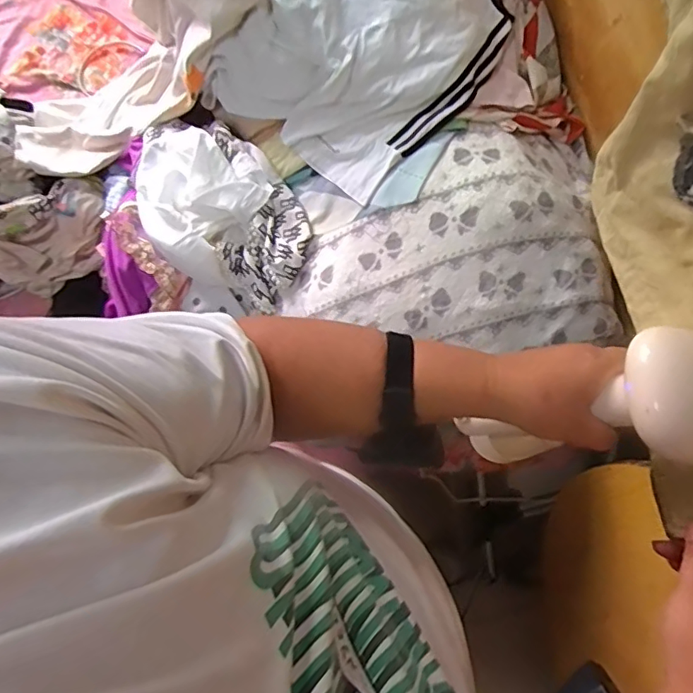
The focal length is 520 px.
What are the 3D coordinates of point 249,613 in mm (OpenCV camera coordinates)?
(-43, 119, 253)

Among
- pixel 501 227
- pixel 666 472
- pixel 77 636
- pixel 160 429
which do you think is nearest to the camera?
pixel 77 636

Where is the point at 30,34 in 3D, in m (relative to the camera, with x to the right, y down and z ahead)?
(-0.595, -0.594, 1.001)

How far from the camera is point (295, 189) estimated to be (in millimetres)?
808

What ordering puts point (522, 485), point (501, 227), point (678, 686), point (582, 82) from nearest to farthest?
point (678, 686) → point (501, 227) → point (582, 82) → point (522, 485)

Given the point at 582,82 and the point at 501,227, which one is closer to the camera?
the point at 501,227

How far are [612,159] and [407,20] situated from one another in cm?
39.2

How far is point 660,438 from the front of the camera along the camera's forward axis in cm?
34.5

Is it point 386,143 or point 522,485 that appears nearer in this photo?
point 386,143

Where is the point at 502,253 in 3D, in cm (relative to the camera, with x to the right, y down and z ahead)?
(21.1, -12.6, 68.3)

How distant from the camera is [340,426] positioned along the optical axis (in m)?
0.42

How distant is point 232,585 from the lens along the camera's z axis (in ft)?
0.83

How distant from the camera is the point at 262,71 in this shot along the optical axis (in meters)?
0.74

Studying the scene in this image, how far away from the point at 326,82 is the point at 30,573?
70.0 centimetres

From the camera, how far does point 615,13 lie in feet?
2.11

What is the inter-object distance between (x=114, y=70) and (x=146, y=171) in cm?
39.4

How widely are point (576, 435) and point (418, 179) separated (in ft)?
1.47

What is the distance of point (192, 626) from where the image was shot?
22.7 cm

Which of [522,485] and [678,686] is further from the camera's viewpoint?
[522,485]

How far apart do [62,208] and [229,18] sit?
420 millimetres

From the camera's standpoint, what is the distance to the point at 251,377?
36.0 centimetres

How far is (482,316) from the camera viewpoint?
692 millimetres

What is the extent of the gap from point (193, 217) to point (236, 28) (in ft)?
0.90
